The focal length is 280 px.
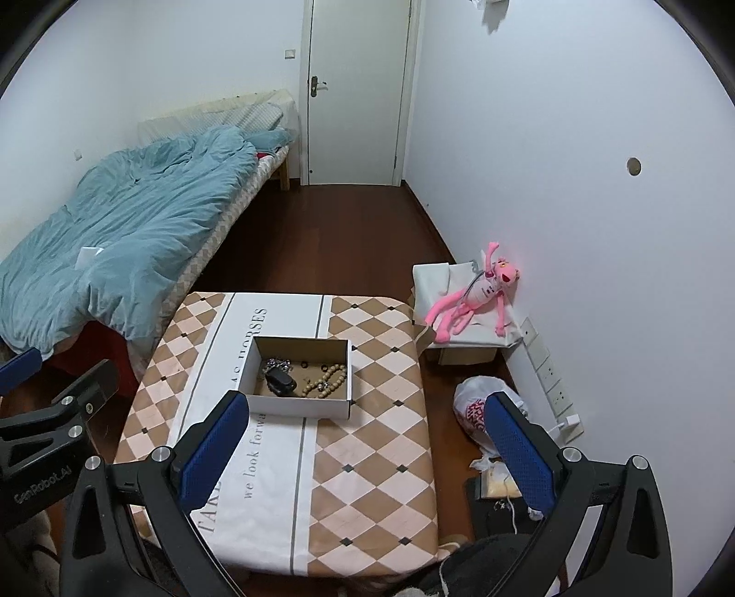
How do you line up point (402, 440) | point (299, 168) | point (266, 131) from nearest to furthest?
point (402, 440), point (266, 131), point (299, 168)

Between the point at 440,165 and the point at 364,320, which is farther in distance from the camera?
the point at 440,165

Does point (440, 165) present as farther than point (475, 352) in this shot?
Yes

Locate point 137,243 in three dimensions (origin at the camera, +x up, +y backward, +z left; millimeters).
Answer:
(180, -546, 593)

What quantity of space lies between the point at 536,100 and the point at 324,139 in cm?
195.0

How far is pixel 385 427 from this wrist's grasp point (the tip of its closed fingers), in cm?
35.6

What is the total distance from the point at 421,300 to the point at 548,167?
68.8cm

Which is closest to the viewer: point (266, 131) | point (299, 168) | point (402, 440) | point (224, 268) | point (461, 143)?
point (402, 440)

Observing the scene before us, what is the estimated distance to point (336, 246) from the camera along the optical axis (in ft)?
5.513

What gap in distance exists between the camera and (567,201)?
0.619 meters

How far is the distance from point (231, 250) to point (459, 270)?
1.337 m

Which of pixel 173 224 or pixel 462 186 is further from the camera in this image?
pixel 462 186

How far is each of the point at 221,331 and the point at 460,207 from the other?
1.286m

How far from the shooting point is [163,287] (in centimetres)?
58.4

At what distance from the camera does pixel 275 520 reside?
319 mm

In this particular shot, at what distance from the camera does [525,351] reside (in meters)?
0.878

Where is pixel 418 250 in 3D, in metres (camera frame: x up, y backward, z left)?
(0.386, -1.714, -0.333)

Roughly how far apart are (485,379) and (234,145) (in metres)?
1.760

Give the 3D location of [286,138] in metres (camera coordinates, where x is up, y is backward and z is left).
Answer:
(1.337, -1.820, 0.604)

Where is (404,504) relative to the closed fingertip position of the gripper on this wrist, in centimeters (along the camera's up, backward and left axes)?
(-25.1, -22.3, -5.8)

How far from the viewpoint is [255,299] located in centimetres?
65.0

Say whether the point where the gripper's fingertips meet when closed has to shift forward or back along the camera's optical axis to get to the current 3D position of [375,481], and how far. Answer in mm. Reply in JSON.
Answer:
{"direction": "forward", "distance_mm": 250}

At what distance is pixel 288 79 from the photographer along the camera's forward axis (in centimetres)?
168.2

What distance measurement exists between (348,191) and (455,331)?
6.248ft

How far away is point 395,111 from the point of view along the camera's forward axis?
1983 millimetres

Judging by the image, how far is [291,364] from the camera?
20.66 inches

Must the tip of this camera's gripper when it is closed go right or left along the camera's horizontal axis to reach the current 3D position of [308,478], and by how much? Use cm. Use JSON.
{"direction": "left", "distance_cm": 8.8}
